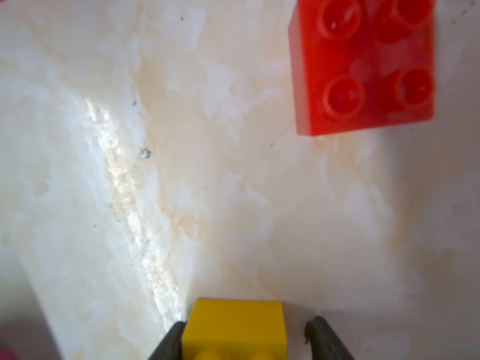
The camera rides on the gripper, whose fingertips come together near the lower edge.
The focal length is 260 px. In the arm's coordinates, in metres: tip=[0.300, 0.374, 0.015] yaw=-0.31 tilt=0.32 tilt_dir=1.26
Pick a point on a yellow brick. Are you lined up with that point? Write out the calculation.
Yellow brick: pixel (234, 340)
Spot straight below the gripper: (252, 338)
Offset right in the image ≈ -0.006 m
Offset up in the image ≈ 0.010 m
Image right, in the arm's axes = (cos(yaw), sin(yaw)) = (cos(-0.31), sin(-0.31)) = (0.952, -0.305)
Image up, in the arm's axes = (-sin(yaw), cos(yaw)) = (0.305, 0.952)
Move = offset right × image right + offset up × image up = -0.006 × (0.952, -0.305) + 0.010 × (0.305, 0.952) = (-0.003, 0.011) m
Goal = tip + move = (0.300, 0.374) + (-0.003, 0.011) = (0.297, 0.385) m
Length of the move = √((-0.003)² + 0.011²) = 0.011 m
Lined up (within 0.02 m)? 0.011 < 0.02, so yes
